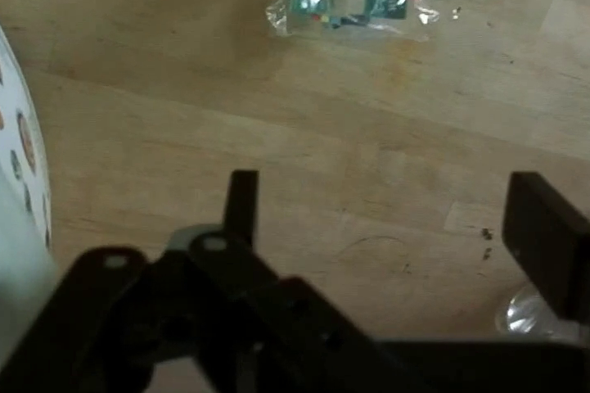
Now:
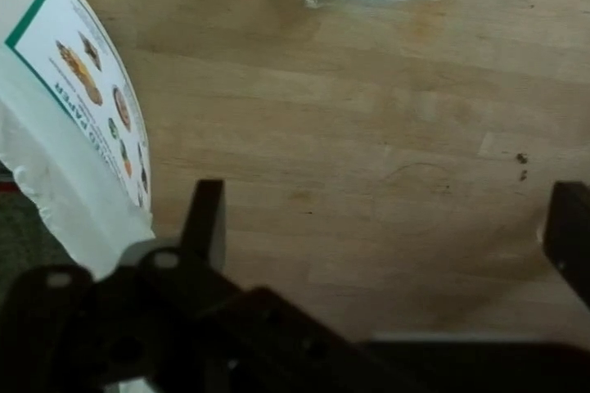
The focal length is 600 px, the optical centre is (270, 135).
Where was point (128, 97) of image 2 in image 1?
[33, 131]
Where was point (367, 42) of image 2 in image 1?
[334, 87]
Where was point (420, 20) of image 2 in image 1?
[394, 66]
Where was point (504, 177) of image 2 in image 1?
[468, 255]
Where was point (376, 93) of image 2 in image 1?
[339, 150]
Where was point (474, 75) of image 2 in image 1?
[446, 136]
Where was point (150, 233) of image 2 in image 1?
hidden
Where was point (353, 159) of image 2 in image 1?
[305, 228]
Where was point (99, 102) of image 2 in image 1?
out of view
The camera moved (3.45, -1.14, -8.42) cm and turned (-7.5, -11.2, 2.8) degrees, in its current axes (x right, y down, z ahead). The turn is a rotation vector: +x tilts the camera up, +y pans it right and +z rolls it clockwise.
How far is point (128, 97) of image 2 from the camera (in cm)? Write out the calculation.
In image 1: (33, 131)
Lens distortion: small
Without the rotation = (33, 131) rotated by (7.5, 11.2, -2.8) degrees = (157, 62)
Disparity in y = 62 − 97 = -35 px
Pixels from centre = 62 − 135 = -73 px
Depth = (focal length × move down − pixels from centre × move ahead) / disparity = (600 × (-1.14) − (-73) × (-8.42)) / (-35) = (-684 − 614.66) / (-35) = -1298.66 / (-35) = 37.1 cm
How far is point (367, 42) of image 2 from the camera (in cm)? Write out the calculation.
In image 1: (334, 87)
Lens distortion: small
Without the rotation = (334, 87) rotated by (7.5, 11.2, -2.8) degrees = (455, -4)
Disparity in x = 455 − 367 = 88 px
Pixels from centre = 455 − 270 = 185 px
Depth = (focal length × move right − pixels from centre × move ahead) / disparity = (600 × 3.45 − 185 × (-8.42)) / 88 = (2070 − (-1557.7)) / 88 = 3627.7 / 88 = 41.2 cm
